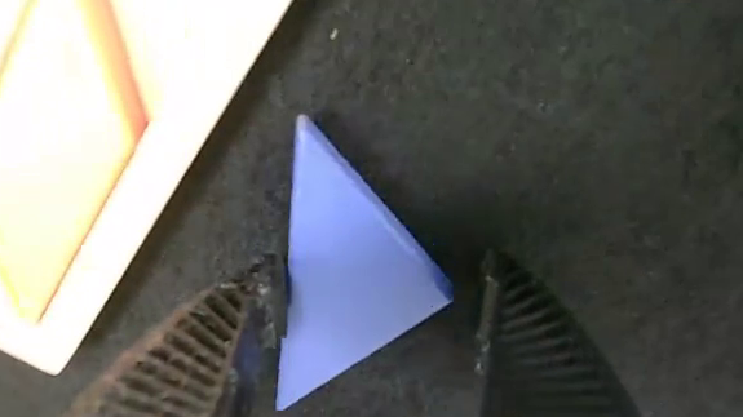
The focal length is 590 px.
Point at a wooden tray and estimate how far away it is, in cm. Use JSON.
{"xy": [212, 38], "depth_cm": 10.6}
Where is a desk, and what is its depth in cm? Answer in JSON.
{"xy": [562, 25], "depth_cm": 10.7}
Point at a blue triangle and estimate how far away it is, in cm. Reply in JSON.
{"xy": [350, 269], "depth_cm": 12.3}
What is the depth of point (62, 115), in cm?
11.0
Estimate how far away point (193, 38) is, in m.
0.107
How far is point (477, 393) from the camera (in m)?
0.140
